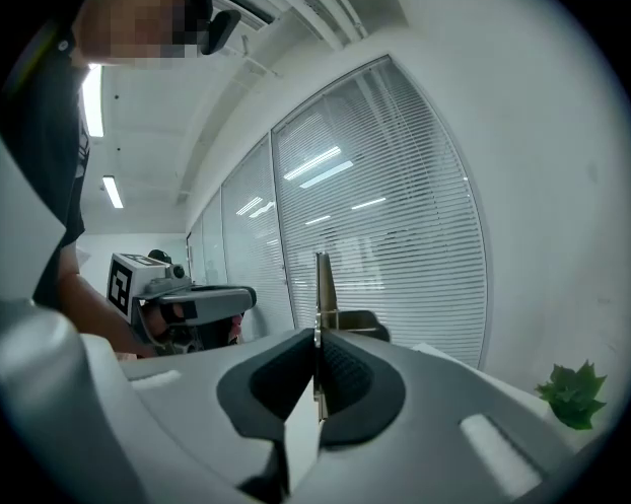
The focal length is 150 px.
Query: How far does the spot at (210, 155) lie from the point of view of this shot?
Result: Around 2.31 m
Query: How far apart, point to point, are the spot at (214, 247) and the spot at (210, 155)?
Result: Around 1.85 m
Query: Which has the larger depth value, the spot at (234, 218) or the spot at (337, 135)?
Result: The spot at (234, 218)
Query: What is the Euclidean distance between the spot at (270, 188) and the spot at (207, 237)?
Result: Around 1.97 m
